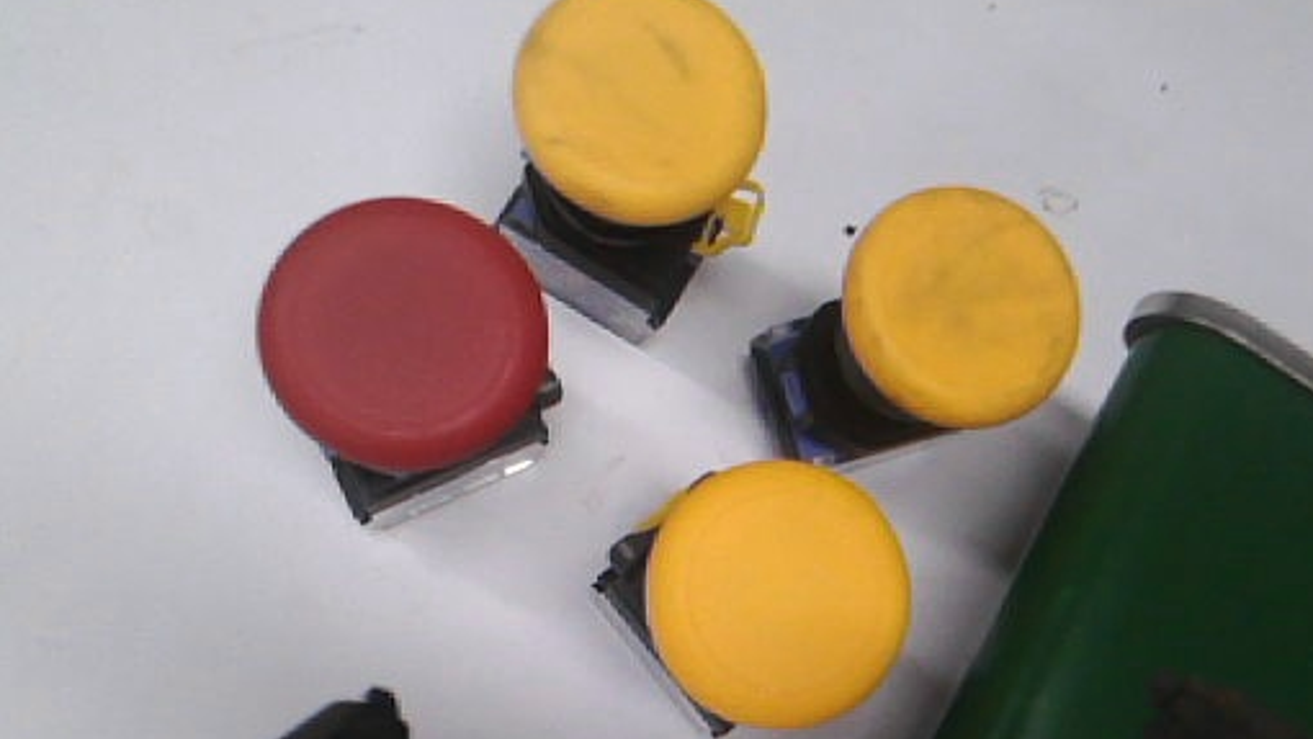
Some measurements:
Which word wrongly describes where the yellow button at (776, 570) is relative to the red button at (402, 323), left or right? left
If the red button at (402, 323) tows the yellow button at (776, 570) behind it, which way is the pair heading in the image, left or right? left
